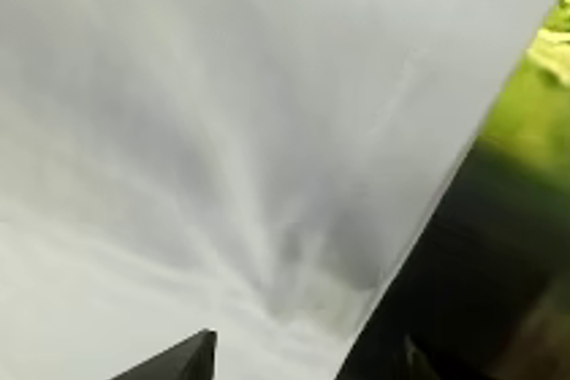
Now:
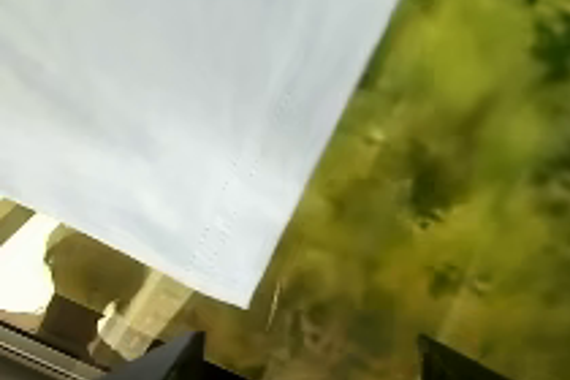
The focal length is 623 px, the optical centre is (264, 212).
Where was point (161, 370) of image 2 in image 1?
on the gripper
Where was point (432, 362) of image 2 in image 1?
on the gripper
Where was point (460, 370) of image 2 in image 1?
on the gripper
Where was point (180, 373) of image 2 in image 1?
on the gripper
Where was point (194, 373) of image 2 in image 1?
on the gripper
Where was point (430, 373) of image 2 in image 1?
on the gripper
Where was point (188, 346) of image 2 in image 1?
on the gripper
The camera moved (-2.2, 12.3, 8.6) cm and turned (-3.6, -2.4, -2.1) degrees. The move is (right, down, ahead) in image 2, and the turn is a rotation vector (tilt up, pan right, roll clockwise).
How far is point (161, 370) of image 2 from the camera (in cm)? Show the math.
Match in image 1: it moves with the camera, so can't triangulate
Depth by eye ≈ 13.2 cm
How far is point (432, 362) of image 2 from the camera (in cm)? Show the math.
Match in image 1: it moves with the camera, so can't triangulate
Depth by eye ≈ 14.5 cm
